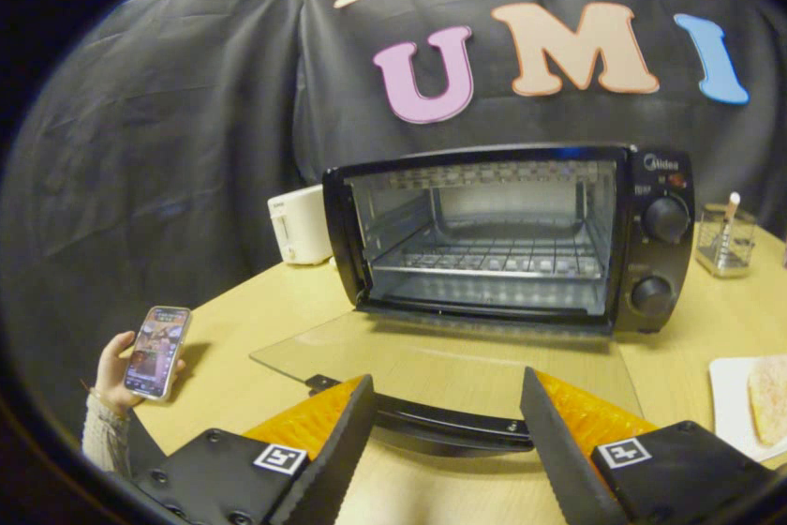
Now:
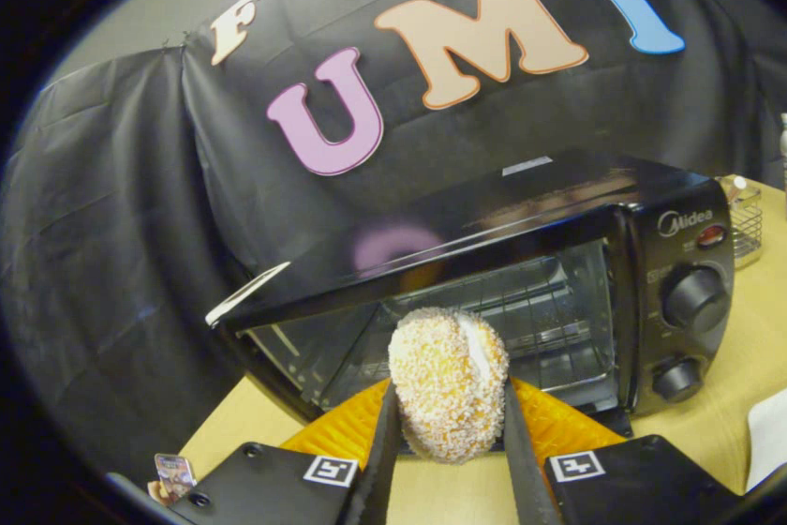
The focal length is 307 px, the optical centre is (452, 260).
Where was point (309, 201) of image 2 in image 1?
[385, 138]
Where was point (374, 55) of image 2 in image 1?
[482, 38]
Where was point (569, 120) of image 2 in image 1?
[625, 133]
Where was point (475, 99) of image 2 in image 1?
[554, 96]
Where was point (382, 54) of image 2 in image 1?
[490, 39]
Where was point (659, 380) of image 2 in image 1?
[636, 288]
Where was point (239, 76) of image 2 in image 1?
[356, 22]
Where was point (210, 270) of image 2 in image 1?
[274, 171]
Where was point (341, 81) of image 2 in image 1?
[448, 50]
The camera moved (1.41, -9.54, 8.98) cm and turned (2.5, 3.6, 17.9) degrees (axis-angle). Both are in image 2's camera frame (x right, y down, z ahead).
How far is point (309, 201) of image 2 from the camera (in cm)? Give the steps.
In image 1: (385, 138)
Lens distortion: too large to triangulate
Depth by eye ≈ 67.8 cm
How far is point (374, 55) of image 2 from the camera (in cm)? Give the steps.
In image 1: (482, 38)
Lens distortion: too large to triangulate
Depth by eye ≈ 48.2 cm
